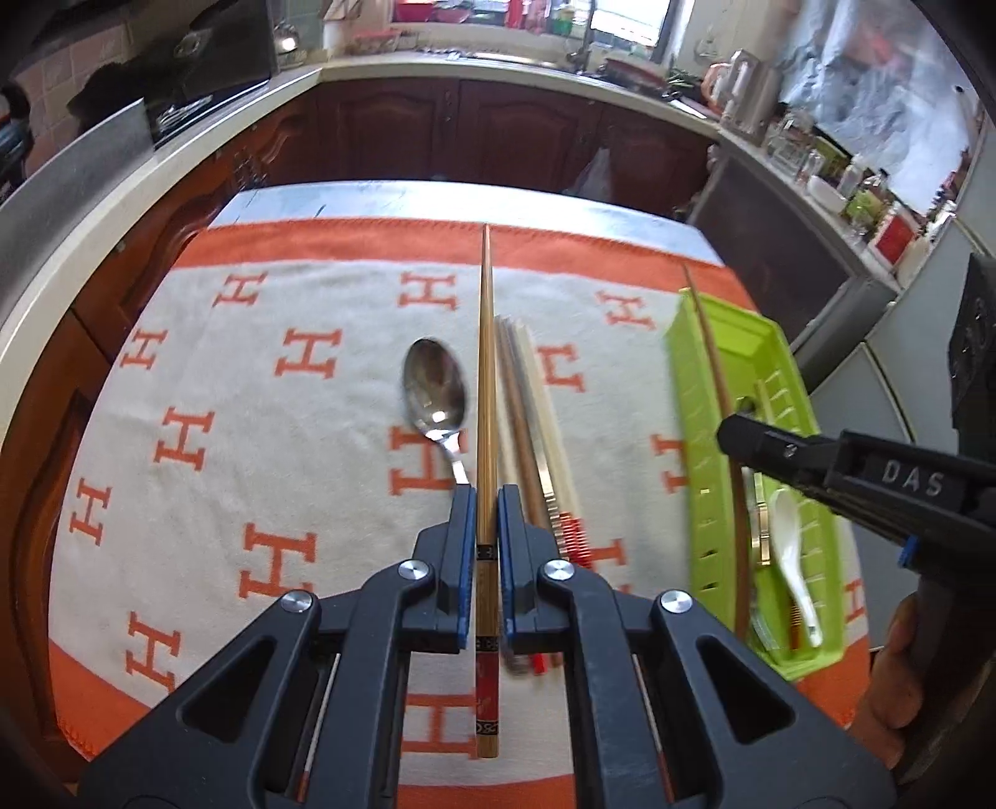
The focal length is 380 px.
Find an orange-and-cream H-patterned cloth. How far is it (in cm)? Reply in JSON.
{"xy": [250, 459], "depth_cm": 20.2}
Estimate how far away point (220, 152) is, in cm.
37.8
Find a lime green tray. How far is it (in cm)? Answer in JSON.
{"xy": [759, 366], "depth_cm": 30.2}
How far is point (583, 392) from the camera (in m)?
0.264
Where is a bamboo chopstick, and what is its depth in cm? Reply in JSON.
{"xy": [485, 673], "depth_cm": 8.8}
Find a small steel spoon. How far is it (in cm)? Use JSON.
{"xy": [430, 378], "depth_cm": 23.0}
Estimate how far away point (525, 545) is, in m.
0.091
